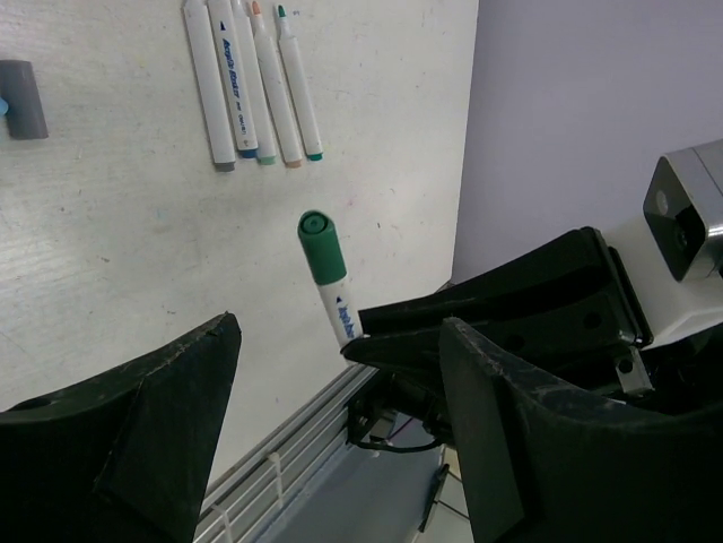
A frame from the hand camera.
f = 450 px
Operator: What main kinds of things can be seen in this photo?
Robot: markers, a grey cap, black gripper fingers, a robot arm, a table
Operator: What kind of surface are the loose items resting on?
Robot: a scuffed, whitish tabletop
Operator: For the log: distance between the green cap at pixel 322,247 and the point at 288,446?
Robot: Roughly 34.6 cm.
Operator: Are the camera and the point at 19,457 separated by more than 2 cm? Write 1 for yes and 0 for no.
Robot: 1
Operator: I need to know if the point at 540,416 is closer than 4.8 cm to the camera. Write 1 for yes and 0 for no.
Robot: 0
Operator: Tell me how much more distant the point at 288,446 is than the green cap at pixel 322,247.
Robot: Roughly 29.1 cm.
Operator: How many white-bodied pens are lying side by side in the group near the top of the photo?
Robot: five
